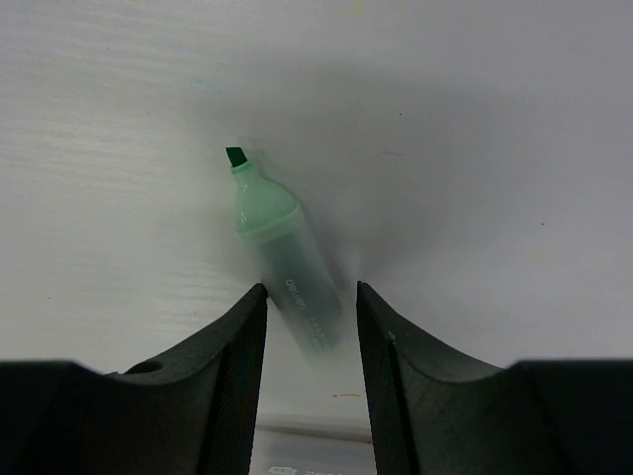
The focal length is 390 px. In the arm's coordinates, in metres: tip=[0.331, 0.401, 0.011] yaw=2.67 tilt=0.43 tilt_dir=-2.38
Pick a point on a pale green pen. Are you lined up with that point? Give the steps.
Pale green pen: at (271, 225)
Where the gripper would land: (309, 292)
Error right in the picture: about -0.013 m
Error up in the picture: about 0.030 m
Picture right, in the arm's axes = (cos(yaw), sin(yaw)) = (cos(2.67), sin(2.67)) = (-0.891, 0.454)
Picture up, in the arm's axes = (-sin(yaw), cos(yaw)) = (-0.454, -0.891)
Move = error right * picture right + error up * picture up = -0.013 * (-0.891, 0.454) + 0.030 * (-0.454, -0.891) = (-0.002, -0.033) m
Goal = tip + move = (0.331, 0.401) + (-0.002, -0.033) = (0.329, 0.368) m
Distance to move = sqrt((-0.002)^2 + (-0.033)^2) = 0.033 m
Lined up (within 0.02 m)? 0.033 >= 0.02, so no
